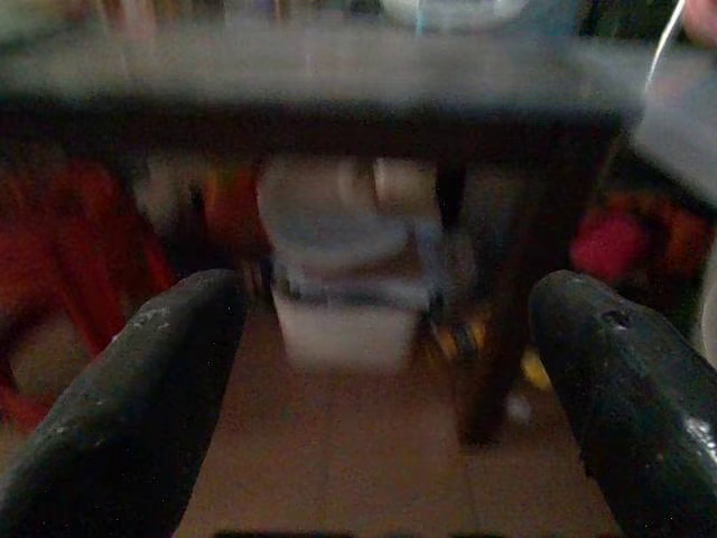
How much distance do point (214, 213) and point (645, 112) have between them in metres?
0.860

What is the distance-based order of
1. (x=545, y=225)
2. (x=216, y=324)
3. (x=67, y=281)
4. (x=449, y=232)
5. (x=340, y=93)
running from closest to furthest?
(x=216, y=324)
(x=340, y=93)
(x=545, y=225)
(x=67, y=281)
(x=449, y=232)

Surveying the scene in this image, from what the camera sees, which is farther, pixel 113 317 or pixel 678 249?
pixel 678 249

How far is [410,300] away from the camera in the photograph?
89.3 cm

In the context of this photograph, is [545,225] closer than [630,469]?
No

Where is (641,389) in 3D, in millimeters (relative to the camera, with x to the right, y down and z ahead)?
(39, 17, 64)

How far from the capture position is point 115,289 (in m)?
0.757

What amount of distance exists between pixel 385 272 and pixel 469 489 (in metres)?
0.433

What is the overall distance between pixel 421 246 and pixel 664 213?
19.01 inches

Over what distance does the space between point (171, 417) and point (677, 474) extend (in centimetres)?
6.8

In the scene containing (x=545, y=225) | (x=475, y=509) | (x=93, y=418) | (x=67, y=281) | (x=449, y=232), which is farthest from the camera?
(x=449, y=232)

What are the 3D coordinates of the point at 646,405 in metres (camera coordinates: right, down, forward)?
(0.039, 0.019, 0.063)

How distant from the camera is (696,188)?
0.395 meters

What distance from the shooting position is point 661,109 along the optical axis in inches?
18.02

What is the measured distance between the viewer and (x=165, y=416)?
0.065 meters

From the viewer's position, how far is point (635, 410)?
0.065 m

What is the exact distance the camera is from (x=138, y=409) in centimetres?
6.0

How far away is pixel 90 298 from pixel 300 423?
0.452 metres

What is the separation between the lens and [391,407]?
37.99 inches

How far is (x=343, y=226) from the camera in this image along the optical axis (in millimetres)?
982

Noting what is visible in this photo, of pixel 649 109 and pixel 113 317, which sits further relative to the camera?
pixel 113 317

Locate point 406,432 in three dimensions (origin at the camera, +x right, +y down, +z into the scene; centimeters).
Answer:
(8.6, 33.2, 92.3)
